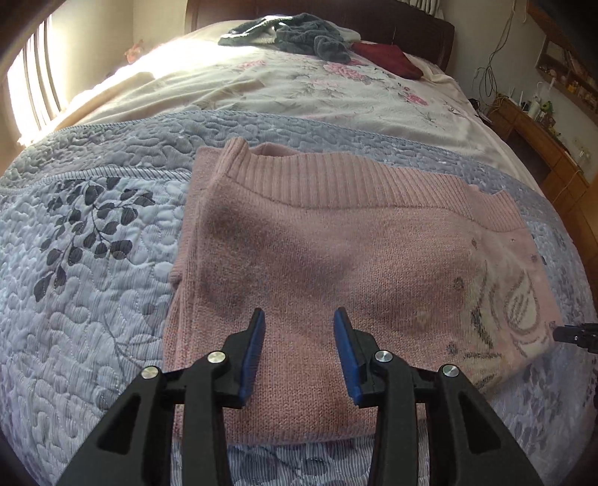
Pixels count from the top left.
pink knitted sweater (x, y) ... <336, 254>
pixel of the floral sheet ... <299, 93>
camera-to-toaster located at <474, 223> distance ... No toaster visible
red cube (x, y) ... Not in this picture
